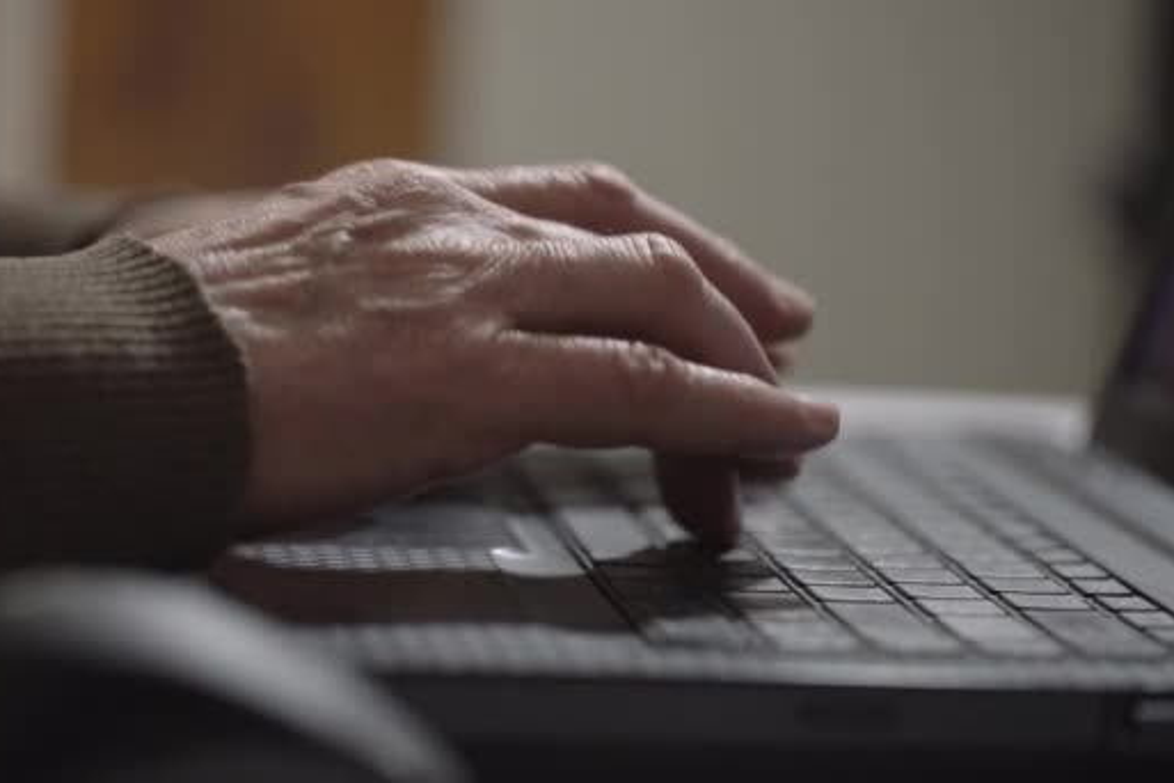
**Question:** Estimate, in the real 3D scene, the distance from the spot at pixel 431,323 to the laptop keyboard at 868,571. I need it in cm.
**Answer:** roughly 10.3 centimetres

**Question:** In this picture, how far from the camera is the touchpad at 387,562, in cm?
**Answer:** roughly 54.1 centimetres

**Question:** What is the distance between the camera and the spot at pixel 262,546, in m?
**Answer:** roughly 0.552 metres

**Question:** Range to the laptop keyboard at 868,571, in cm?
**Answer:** roughly 55.8 centimetres

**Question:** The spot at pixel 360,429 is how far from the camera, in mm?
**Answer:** roughly 535 millimetres

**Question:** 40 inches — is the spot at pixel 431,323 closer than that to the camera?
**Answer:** yes

